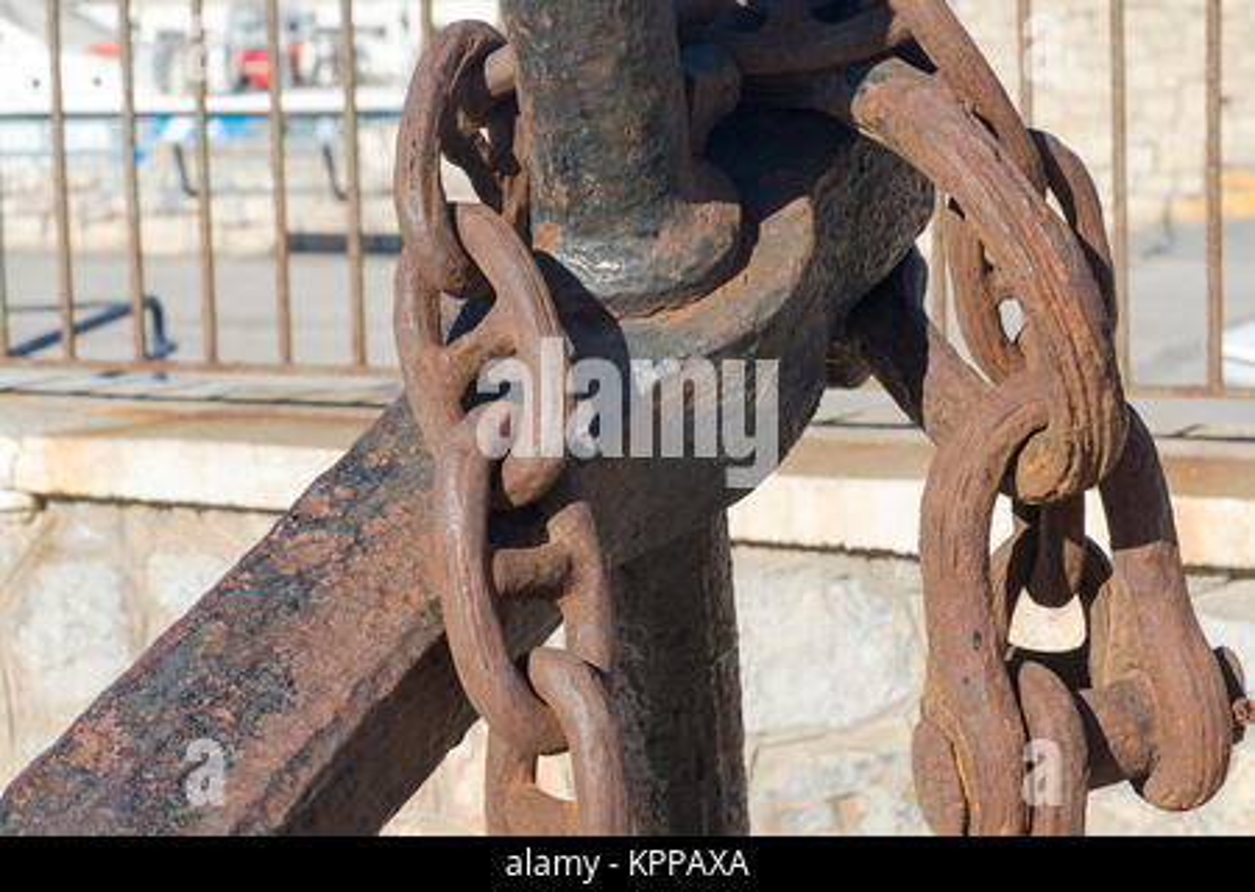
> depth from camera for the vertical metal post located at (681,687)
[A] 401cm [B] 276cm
[B] 276cm
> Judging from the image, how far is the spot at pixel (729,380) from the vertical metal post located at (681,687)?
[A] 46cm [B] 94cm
[A] 46cm
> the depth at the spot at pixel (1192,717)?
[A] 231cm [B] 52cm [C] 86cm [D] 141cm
[A] 231cm
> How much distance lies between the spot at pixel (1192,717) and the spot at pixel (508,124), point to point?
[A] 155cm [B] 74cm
[B] 74cm
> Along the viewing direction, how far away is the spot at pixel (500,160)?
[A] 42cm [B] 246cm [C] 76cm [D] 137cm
[B] 246cm
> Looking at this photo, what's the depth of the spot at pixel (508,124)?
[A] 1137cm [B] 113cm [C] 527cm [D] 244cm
[D] 244cm
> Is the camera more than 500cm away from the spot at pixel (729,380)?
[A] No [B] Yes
[A] No
